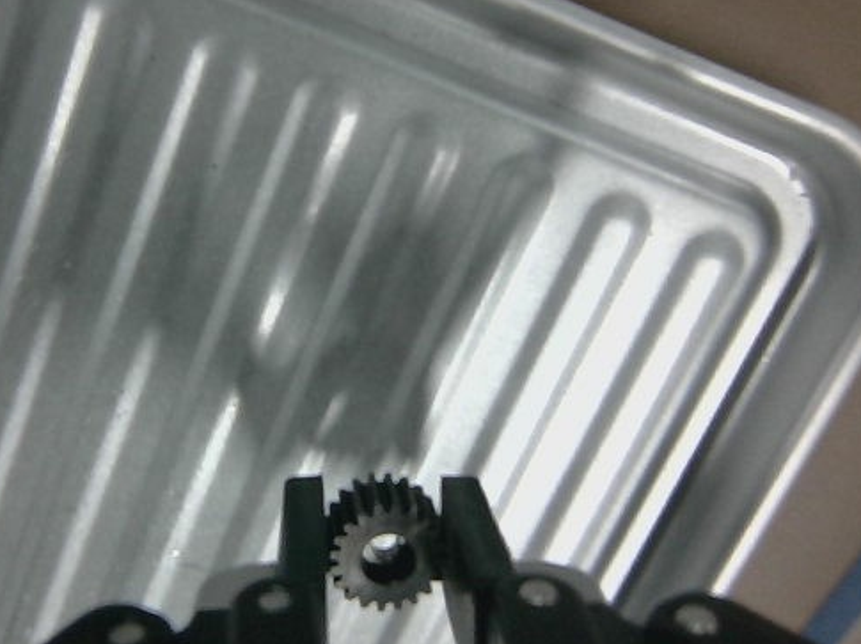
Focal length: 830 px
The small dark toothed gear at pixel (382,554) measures 0.7 in across.
